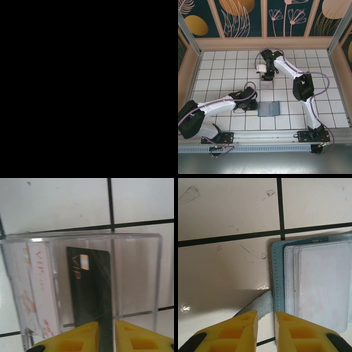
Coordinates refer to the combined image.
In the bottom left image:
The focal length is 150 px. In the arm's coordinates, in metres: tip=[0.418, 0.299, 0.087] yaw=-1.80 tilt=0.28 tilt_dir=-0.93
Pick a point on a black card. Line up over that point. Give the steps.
Black card: at (92, 286)
Going straight down, the gripper lands at: (104, 320)
Offset right in the image ≈ -0.006 m
Offset up in the image ≈ 0.020 m
Image right, in the arm's axes = (cos(yaw), sin(yaw)) = (cos(-1.80), sin(-1.80)) = (-0.227, -0.974)
Image up, in the arm's axes = (-sin(yaw), cos(yaw)) = (0.974, -0.227)
Move = offset right × image right + offset up × image up = -0.006 × (-0.227, -0.974) + 0.020 × (0.974, -0.227) = (0.021, 0.001) m
Goal = tip + move = (0.418, 0.299) + (0.021, 0.001) = (0.439, 0.300) m
Length of the move = √(0.021² + 0.001²) = 0.021 m
Lined up to begin with (within 0.02 m)? 0.021 ≥ 0.02, so no
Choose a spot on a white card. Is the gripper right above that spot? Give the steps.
White card: at (41, 290)
Going straight down, the gripper lands at: (104, 320)
Offset right in the image ≈ -0.043 m
Offset up in the image ≈ 0.016 m
Image right, in the arm's axes = (cos(yaw), sin(yaw)) = (cos(-1.80), sin(-1.80)) = (-0.227, -0.974)
Image up, in the arm's axes = (-sin(yaw), cos(yaw)) = (0.974, -0.227)
Move = offset right × image right + offset up × image up = -0.043 × (-0.227, -0.974) + 0.016 × (0.974, -0.227) = (0.025, 0.038) m
Goal = tip + move = (0.418, 0.299) + (0.025, 0.038) = (0.443, 0.337) m
Length of the move = √(0.025² + 0.038²) = 0.045 m
Lined up (within 0.02 m)? 0.045 ≥ 0.02, so no
